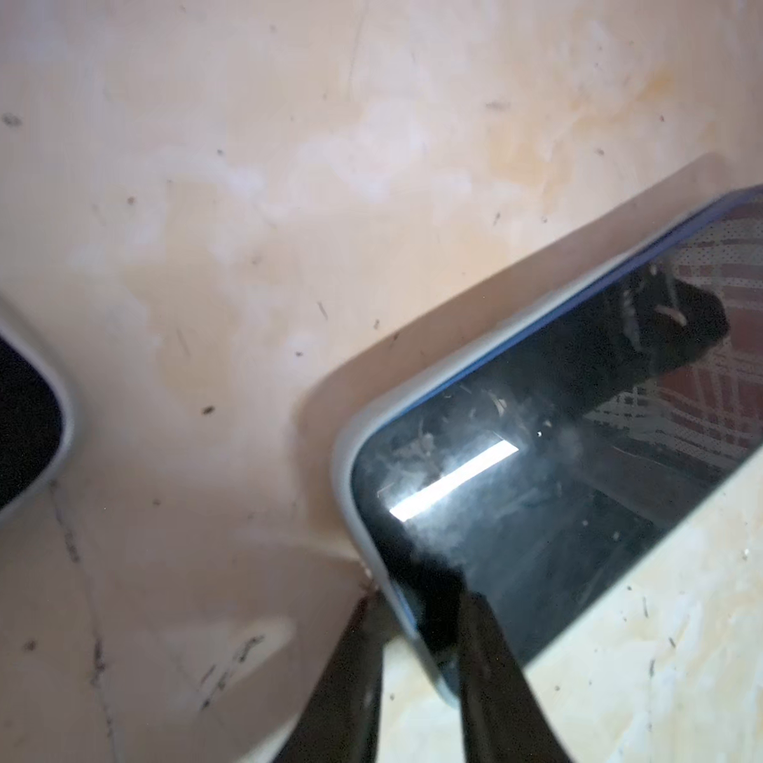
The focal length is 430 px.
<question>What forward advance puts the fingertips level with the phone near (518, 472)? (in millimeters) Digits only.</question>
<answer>17</answer>
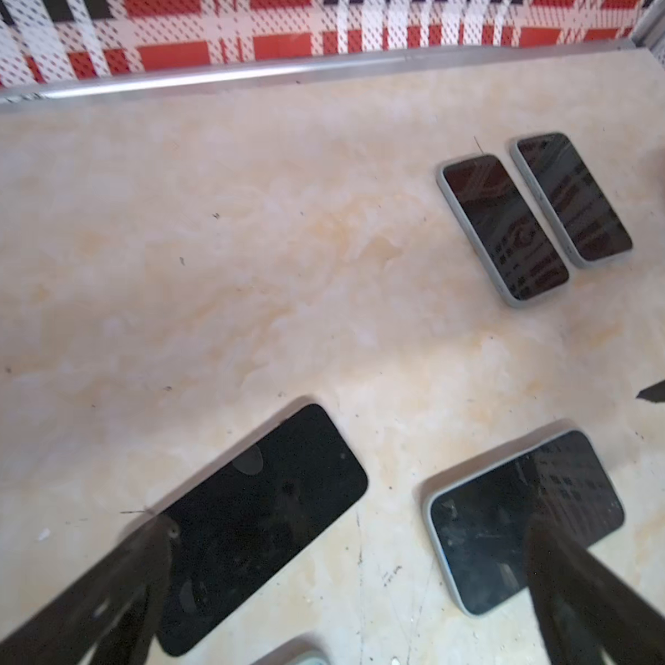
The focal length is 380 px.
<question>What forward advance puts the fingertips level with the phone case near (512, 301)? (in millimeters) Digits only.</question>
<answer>242</answer>
